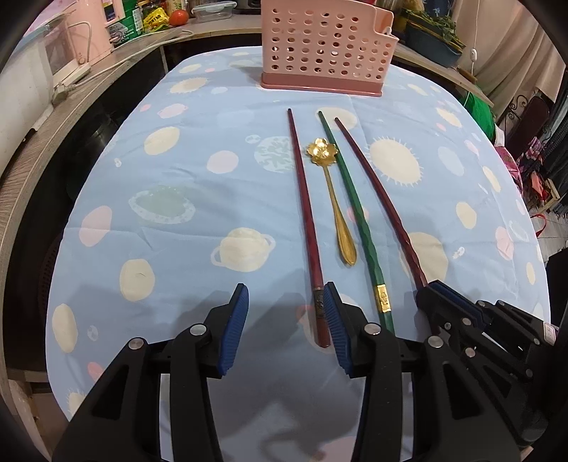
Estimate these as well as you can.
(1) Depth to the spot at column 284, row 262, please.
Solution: 15.0 cm
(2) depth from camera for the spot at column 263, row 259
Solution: 15.1 cm
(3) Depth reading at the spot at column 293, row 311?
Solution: 13.6 cm
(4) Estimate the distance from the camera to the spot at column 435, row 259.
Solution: 15.5 cm
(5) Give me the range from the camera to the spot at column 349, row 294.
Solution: 14.2 cm
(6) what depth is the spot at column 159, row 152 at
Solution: 19.3 cm
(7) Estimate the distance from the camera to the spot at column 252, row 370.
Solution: 11.7 cm
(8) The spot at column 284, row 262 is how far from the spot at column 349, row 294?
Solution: 5.1 cm
